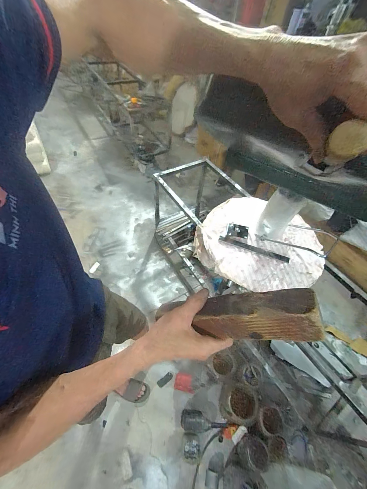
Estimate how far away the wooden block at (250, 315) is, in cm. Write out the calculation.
Edges: (193, 318), (321, 318)
Real span ≈ 18.1 cm
Span in pixels = 321 - 193 = 128 px
Focal length ≈ 200 px
Distance from the camera = focal length × real span / span in pixels = 200 × 18.1 / 128 = 28.3 cm
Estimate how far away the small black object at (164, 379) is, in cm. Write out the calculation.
Edges: (158, 386), (172, 373)
Real span ≈ 11.6 cm
Span in pixels = √((172 - 158)² + (386 - 373)²) = 19 px
Distance from the camera = focal length × real span / span in pixels = 200 × 11.6 / 19 = 122.1 cm
